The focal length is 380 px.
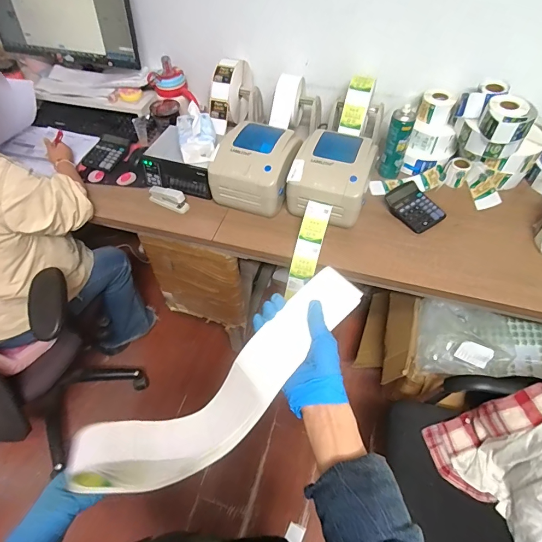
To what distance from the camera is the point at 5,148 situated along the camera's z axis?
52.75 inches

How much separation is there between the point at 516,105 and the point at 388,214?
0.405 m

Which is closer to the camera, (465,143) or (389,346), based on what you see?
(465,143)

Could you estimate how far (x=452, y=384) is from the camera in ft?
3.176

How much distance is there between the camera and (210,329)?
1.737 metres

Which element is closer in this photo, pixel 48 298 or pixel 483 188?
pixel 48 298

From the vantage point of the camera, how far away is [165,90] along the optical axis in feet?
4.311

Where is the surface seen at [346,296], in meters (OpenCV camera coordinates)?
(0.104, 0.036, 0.522)

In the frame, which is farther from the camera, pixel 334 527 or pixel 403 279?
pixel 403 279

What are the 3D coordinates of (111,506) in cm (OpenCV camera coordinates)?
(-54.7, 80.6, 129.1)

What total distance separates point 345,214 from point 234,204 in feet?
1.033

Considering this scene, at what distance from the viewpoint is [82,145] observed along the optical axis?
1354 mm

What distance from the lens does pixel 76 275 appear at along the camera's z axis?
47.04 inches

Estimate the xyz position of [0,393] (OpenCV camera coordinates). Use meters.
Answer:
(-0.742, 0.335, 1.032)

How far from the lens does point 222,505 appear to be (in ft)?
4.358

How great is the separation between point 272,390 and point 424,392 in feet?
2.594

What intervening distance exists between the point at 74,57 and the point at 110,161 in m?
0.444

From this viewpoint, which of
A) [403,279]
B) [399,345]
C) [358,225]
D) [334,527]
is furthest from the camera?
[399,345]

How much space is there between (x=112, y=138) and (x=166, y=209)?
387 millimetres

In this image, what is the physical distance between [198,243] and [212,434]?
678 mm

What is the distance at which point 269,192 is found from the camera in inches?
39.01

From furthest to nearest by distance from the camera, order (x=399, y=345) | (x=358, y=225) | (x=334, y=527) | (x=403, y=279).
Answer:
(x=399, y=345) → (x=358, y=225) → (x=403, y=279) → (x=334, y=527)

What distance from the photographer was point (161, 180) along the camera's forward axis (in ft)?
3.770
